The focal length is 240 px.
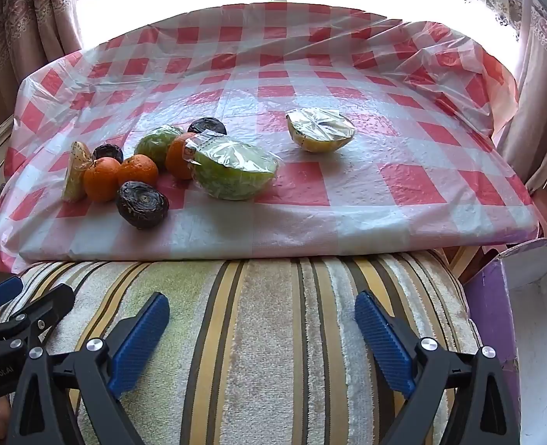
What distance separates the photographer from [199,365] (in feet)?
0.295

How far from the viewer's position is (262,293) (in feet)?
0.415

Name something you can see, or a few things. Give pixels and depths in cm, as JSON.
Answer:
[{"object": "red-checked plastic cloth", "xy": [397, 182], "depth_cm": 19.2}]

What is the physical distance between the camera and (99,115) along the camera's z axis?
360mm

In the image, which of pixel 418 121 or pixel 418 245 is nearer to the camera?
pixel 418 245

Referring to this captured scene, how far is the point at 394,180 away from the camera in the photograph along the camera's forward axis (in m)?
0.194

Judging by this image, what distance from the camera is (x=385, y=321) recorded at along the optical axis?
0.275 feet

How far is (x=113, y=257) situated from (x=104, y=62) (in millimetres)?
611

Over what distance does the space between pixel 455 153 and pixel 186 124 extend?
35.0 centimetres

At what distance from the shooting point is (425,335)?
9.8cm

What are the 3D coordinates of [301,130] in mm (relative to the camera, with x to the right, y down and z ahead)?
(24, -78, 191)

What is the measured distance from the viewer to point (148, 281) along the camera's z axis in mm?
131

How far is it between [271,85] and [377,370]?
0.403m

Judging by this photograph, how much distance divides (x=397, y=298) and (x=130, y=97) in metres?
0.567

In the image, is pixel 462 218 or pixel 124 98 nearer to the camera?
pixel 462 218

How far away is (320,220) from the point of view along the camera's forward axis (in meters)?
0.161

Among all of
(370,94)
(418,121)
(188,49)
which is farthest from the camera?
(188,49)

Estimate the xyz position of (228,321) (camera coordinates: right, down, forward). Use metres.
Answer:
(-0.022, 0.050, 0.111)
